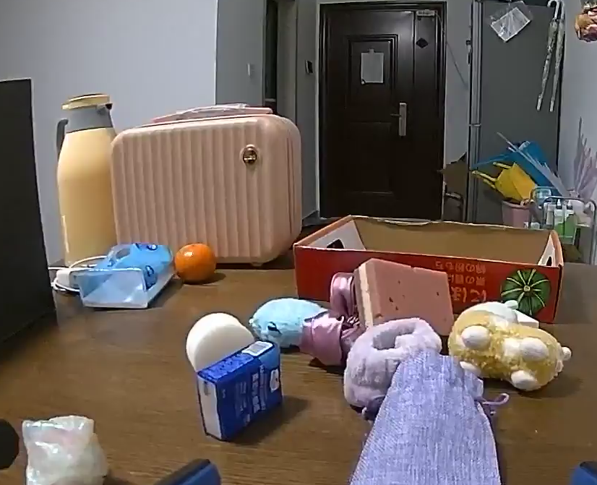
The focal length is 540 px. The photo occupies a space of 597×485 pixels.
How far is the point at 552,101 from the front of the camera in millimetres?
3001

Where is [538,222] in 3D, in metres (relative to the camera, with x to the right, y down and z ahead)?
(1.100, -0.120, 2.332)

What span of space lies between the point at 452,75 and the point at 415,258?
4.649m

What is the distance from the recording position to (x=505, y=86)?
3062 millimetres

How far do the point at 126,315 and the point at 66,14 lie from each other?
3.301m

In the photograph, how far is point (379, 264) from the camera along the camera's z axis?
509 mm

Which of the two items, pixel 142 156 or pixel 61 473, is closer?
pixel 61 473

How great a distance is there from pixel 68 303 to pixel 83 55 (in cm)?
299.0

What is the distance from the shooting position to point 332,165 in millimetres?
5283

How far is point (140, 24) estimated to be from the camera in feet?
10.074

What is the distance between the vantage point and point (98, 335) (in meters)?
0.627

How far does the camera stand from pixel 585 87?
236.4cm

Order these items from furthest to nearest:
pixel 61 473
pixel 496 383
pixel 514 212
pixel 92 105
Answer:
pixel 514 212, pixel 92 105, pixel 496 383, pixel 61 473

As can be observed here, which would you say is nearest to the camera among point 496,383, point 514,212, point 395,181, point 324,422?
point 324,422

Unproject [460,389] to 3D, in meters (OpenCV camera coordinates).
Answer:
(0.113, 0.103, 0.355)

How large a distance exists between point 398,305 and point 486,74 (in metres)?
2.991

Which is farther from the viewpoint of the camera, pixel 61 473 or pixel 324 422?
pixel 324 422

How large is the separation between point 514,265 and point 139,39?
10.167 ft

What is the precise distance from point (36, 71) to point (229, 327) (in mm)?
3608

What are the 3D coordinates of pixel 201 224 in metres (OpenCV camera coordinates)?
(-0.157, -0.032, 0.860)

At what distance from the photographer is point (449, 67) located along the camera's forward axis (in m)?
4.786

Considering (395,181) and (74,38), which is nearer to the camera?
(74,38)

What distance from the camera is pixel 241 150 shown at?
0.818 metres
